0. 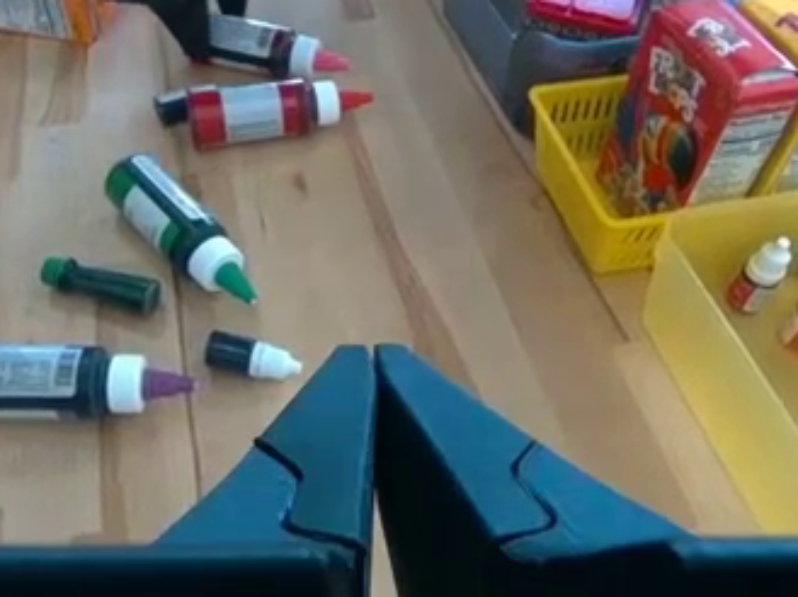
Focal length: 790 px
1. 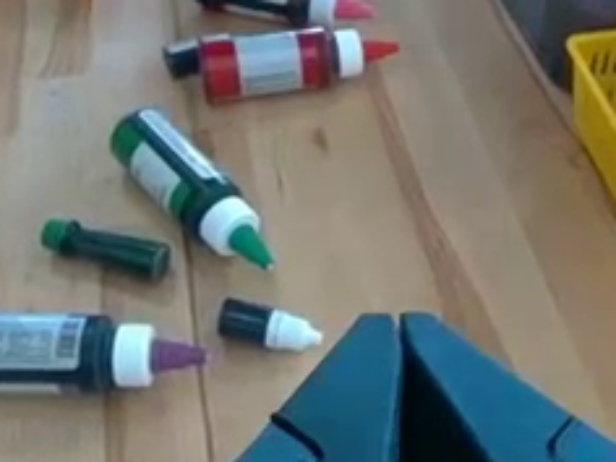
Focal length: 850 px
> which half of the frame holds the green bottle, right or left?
left
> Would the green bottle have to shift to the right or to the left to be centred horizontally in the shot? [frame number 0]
right
